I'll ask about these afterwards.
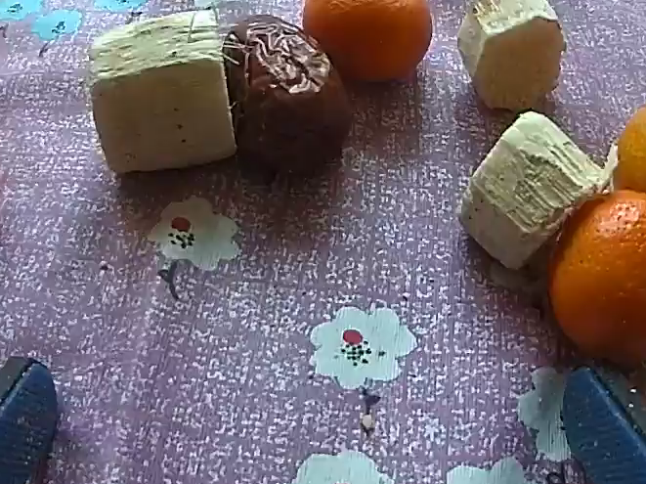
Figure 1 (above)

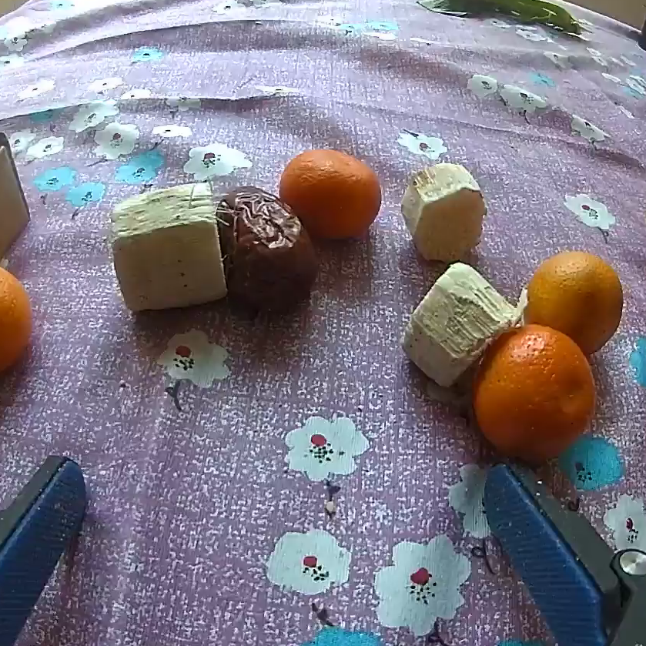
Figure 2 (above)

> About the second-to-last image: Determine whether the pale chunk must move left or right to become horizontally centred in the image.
right
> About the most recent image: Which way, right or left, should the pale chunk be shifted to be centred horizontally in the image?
right
